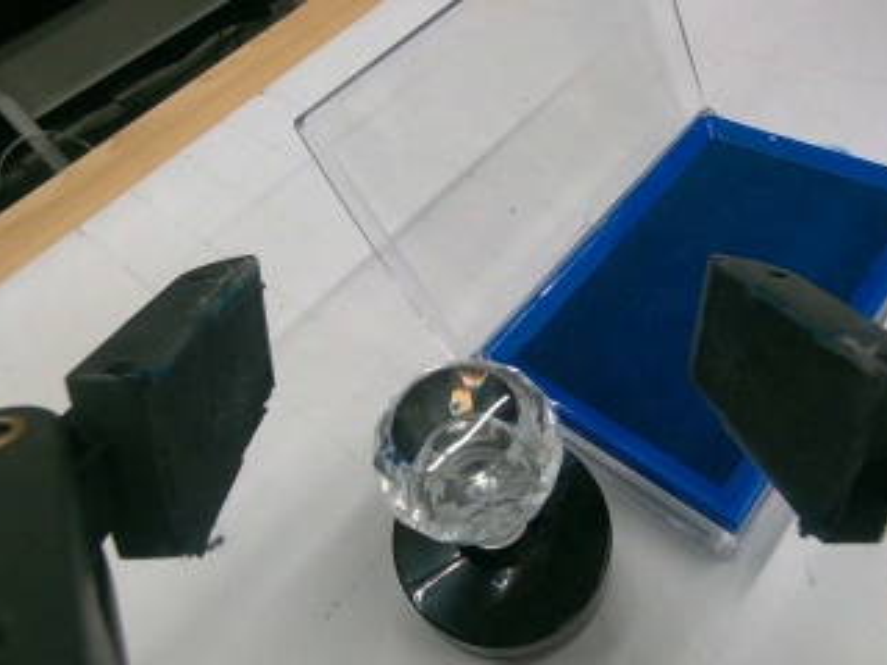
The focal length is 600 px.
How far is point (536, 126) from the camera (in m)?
0.20
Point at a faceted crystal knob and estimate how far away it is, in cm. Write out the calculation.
Pixel: (467, 436)
Edges: (385, 410), (549, 492)
Size in the image = √((549 - 385)² + (492 - 410)²) = 183 px
True size ≈ 3.3 cm
Depth = focal length · true size / size in the image = 600 · 3.3 / 183 = 10.8 cm
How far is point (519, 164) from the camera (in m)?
0.22
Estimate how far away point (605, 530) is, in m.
0.14
